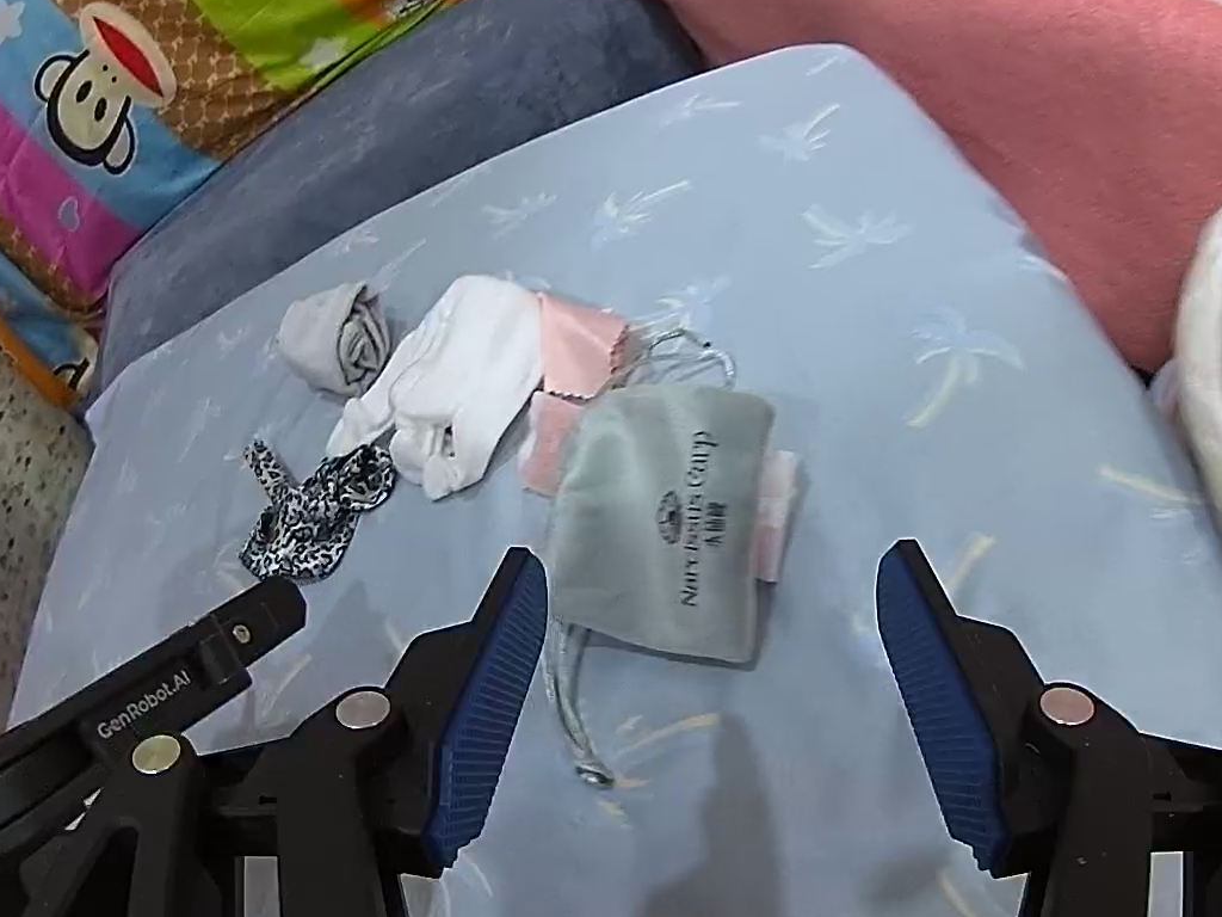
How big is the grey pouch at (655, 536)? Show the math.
Actual size ≈ 7.6 cm
Edges: (648, 647), (667, 385)
Size in pixels = √((667 - 648)² + (647 - 385)²) = 263 px
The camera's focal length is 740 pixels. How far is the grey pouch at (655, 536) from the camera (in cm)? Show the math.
Depth = focal length × actual size / size in pixels = 740 × 7.6 / 263 = 21.4 cm
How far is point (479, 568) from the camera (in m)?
0.254
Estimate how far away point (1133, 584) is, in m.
0.174
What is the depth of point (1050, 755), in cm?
7.0
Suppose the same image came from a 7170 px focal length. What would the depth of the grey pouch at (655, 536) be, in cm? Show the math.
Depth = focal length × actual size / size in pixels = 7170 × 7.6 / 263 = 207.2 cm
